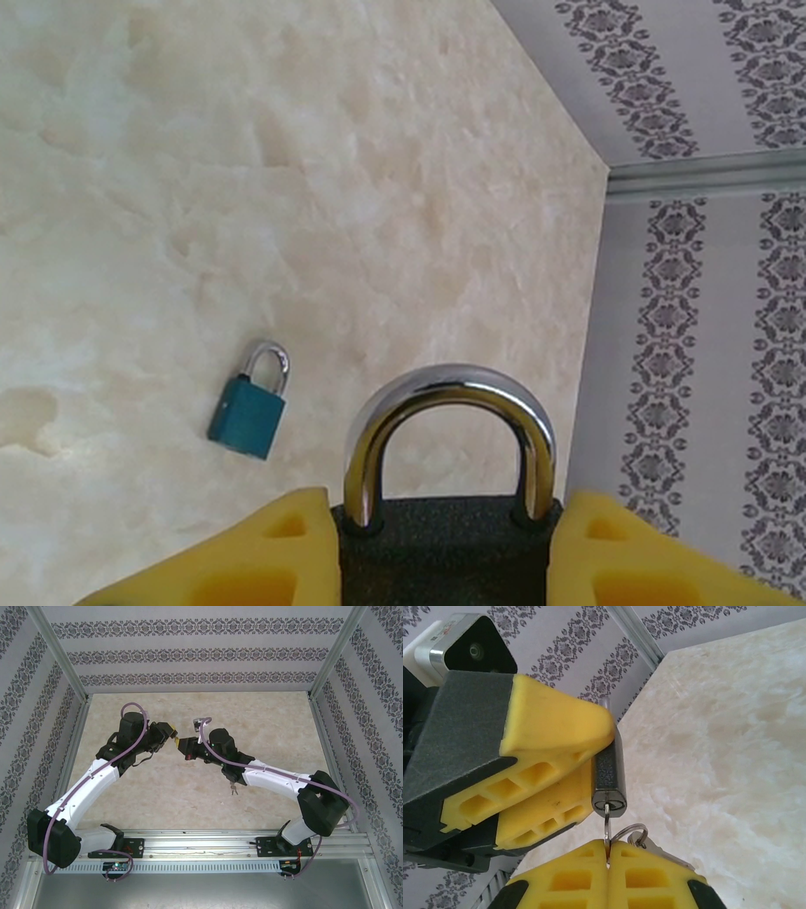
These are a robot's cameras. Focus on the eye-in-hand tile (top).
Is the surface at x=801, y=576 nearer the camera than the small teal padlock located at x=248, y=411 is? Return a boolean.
False
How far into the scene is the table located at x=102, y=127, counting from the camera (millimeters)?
315 millimeters, roughly.
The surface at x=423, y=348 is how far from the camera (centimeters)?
Its depth is about 52.1 centimeters.
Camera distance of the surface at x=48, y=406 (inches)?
11.7 inches from the camera.
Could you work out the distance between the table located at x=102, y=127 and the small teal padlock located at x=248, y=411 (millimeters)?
Roughly 158 millimeters.
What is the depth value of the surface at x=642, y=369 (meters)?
Roughly 0.803 meters.
